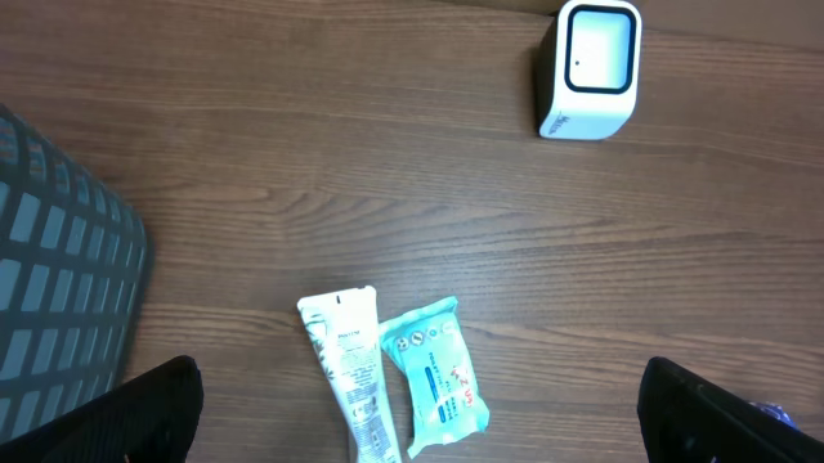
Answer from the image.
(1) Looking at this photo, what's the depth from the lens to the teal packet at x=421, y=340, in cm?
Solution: 38.8 cm.
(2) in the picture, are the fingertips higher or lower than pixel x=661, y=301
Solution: Lower.
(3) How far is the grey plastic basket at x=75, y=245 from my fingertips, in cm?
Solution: 27.8 cm.
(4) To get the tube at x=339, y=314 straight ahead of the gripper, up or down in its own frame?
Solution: Down.
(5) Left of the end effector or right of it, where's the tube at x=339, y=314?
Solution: Left.
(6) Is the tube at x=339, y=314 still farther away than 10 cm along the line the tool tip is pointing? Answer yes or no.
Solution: Yes.
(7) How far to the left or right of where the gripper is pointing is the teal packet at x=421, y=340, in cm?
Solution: Right by 0.7 cm.
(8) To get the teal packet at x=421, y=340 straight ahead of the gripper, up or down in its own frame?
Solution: Down.
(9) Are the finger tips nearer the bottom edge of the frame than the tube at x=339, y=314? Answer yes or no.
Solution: Yes.
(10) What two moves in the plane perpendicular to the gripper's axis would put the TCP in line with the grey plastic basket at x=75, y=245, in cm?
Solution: Left by 21.8 cm / down by 5.2 cm.
